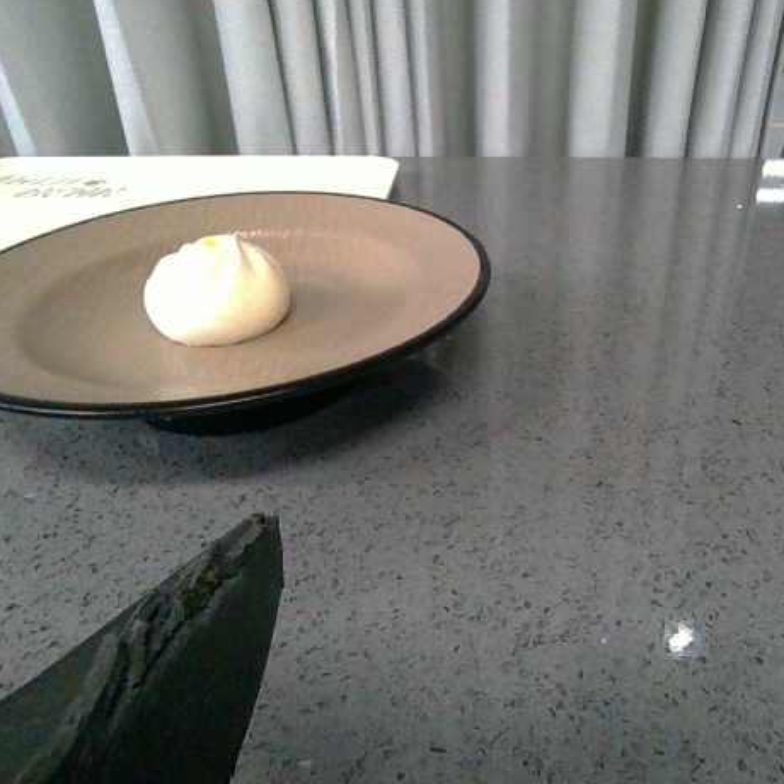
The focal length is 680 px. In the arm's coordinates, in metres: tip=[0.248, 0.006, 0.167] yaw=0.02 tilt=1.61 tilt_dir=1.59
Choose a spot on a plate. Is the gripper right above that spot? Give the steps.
Plate: pixel (50, 333)
Where the gripper would land: below the image
Error right in the image ≈ -0.192 m
Error up in the image ≈ 0.177 m
Image right, in the arm's axes = (cos(yaw), sin(yaw)) = (cos(0.02), sin(0.02)) = (1.000, 0.020)
Image up, in the arm's axes = (-sin(yaw), cos(yaw)) = (-0.020, 1.000)
Move = error right × image right + error up × image up = -0.192 × (1.000, 0.020) + 0.177 × (-0.020, 1.000) = (-0.196, 0.173) m
Target = tip + move = (0.248, 0.006) + (-0.196, 0.173) = (0.052, 0.179) m
Distance to move = √((-0.196)² + 0.173²) = 0.261 m
Lined up (within 0.02 m)? 0.261 ≥ 0.02, so no
